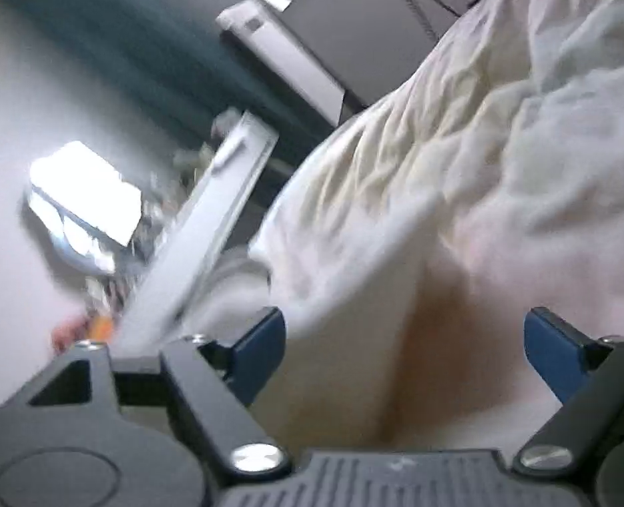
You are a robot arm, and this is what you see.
* **nearer item, pixel (x=611, y=315) vs pixel (x=76, y=52):** pixel (x=611, y=315)
* **pixel (x=487, y=367) vs pixel (x=507, y=39) closest:** pixel (x=487, y=367)
* **distance camera to pixel (x=54, y=36):** 72.6 inches
* **pixel (x=396, y=115) distance from lens:** 17.8 inches
* **estimated depth of pixel (x=112, y=285):** 61.2 inches
* **pixel (x=112, y=285)–pixel (x=76, y=52) distance:** 42.3 inches
